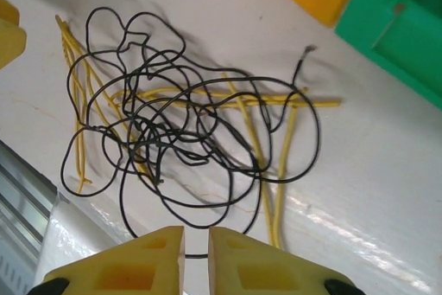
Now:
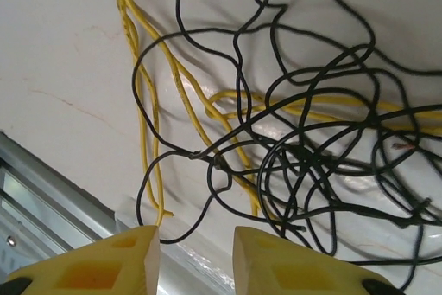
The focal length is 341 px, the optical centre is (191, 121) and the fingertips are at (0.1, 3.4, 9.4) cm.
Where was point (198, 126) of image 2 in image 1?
[101, 112]
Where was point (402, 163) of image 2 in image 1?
[215, 130]
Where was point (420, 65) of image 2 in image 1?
[213, 65]
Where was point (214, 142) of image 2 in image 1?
[111, 123]
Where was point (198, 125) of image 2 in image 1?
[101, 112]
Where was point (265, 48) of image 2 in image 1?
[140, 61]
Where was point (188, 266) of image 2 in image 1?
[98, 221]
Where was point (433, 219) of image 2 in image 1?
[234, 168]
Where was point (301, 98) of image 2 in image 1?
[154, 89]
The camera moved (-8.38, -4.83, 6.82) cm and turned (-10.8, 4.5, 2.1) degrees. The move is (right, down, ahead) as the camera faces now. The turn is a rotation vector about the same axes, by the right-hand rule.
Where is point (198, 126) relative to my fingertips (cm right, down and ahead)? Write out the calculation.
Match in image 1: (101, 112)
Lens distortion: small
Corrected for the turn = (101, 112) rotated by (10.8, -4.5, -2.1) degrees = (68, 50)
Shift in x = 68 - 198 = -130 px
Pixels from centre = 68 - 191 = -123 px
Depth = (focal length × move right - pixels from centre × move ahead) / shift = (341 × (-8.38) - (-123) × 6.82) / (-130) = (-2857.58 - (-838.86)) / (-130) = -2018.72 / (-130) = 15.5 cm
Right of the camera = (x - centre x) × depth / focal length = (198 - 191) × 15.5 / 341 = 0.3 cm
Down from the camera = (y - centre y) × depth / focal length = (126 - 121) × 15.5 / 341 = 0.2 cm
Offset = (right, down, depth) - fingertips = (0.3, 0.2, 15.5) - (0.1, 3.4, 9.4) = (0.2, -3.2, 6.1) cm
Between the fingers? no
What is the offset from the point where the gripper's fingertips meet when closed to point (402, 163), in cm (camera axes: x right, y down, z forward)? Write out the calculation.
Match in image 1: (215, 130)
Lens distortion: small
Corrected for the turn = (215, 130) rotated by (10.8, -4.5, -2.1) degrees = (187, 65)
Shift in x = 187 - 402 = -215 px
Pixels from centre = 187 - 191 = -4 px
Depth = (focal length × move right - pixels from centre × move ahead) / shift = (341 × (-8.38) - (-4) × 6.82) / (-215) = (-2857.58 - (-27.28)) / (-215) = -2830.3 / (-215) = 13.2 cm
Right of the camera = (x - centre x) × depth / focal length = (402 - 191) × 13.2 / 341 = 8.2 cm
Down from the camera = (y - centre y) × depth / focal length = (163 - 121) × 13.2 / 341 = 1.6 cm
Offset = (right, down, depth) - fingertips = (8.2, 1.6, 13.2) - (0.1, 3.4, 9.4) = (8.1, -1.8, 3.8) cm
Between the fingers? no
